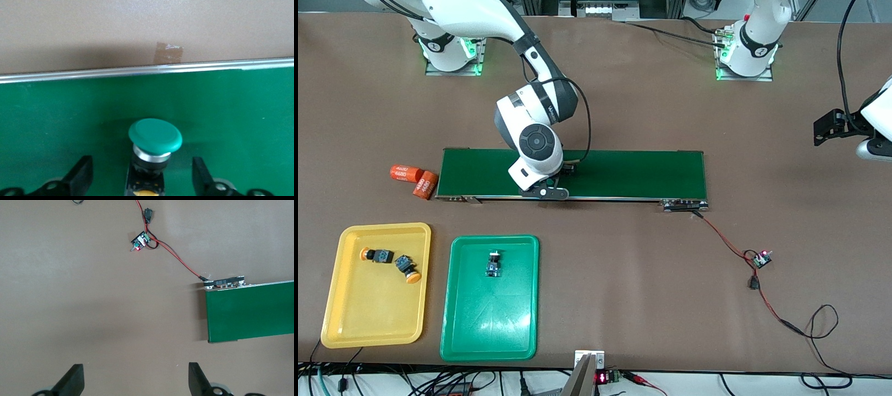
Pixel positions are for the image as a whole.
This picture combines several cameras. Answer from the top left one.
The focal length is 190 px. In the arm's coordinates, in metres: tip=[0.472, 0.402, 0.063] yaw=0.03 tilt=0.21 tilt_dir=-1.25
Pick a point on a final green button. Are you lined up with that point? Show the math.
Final green button: at (154, 137)
Going straight down, the gripper lands at: (144, 163)
Gap right in the picture ≈ 0.009 m
Gap up in the picture ≈ 0.037 m
Picture right, in the arm's axes = (cos(yaw), sin(yaw)) = (cos(0.03), sin(0.03)) = (1.000, 0.030)
Picture up, in the arm's axes = (-sin(yaw), cos(yaw)) = (-0.030, 1.000)
Move = gap right × picture right + gap up × picture up = 0.009 × (1.000, 0.030) + 0.037 × (-0.030, 1.000) = (0.008, 0.037) m
Target = tip + move = (0.472, 0.402) + (0.008, 0.037) = (0.480, 0.439) m
Distance to move = √(0.008² + 0.037²) = 0.038 m
Lined up (within 0.02 m)? 0.038 ≥ 0.02, so no
